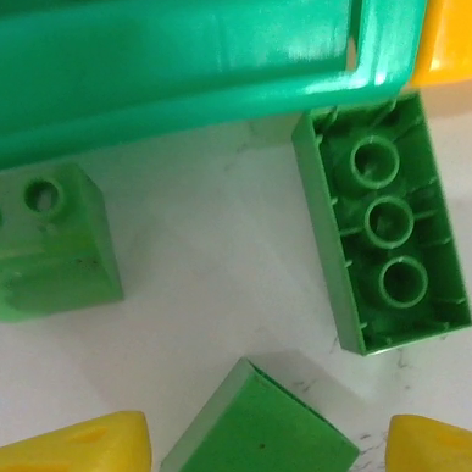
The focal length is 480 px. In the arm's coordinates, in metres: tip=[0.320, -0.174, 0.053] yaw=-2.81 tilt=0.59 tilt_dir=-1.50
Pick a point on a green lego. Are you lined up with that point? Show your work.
Green lego: pixel (256, 465)
Spot straight below the gripper: (260, 424)
Error right in the image: about -0.001 m
Error up in the image: about -0.009 m
Image right, in the arm's axes = (cos(yaw), sin(yaw)) = (cos(-2.81), sin(-2.81)) = (-0.946, -0.326)
Image up, in the arm's axes = (-sin(yaw), cos(yaw)) = (0.326, -0.946)
Move = error right * image right + error up * image up = -0.001 * (-0.946, -0.326) + (-0.009) * (0.326, -0.946) = (-0.002, 0.009) m
Target = tip + move = (0.320, -0.174) + (-0.002, 0.009) = (0.318, -0.165) m
Length of the move = sqrt((-0.002)^2 + 0.009^2) = 0.009 m
Lined up (within 0.02 m)? 0.009 < 0.02, so yes
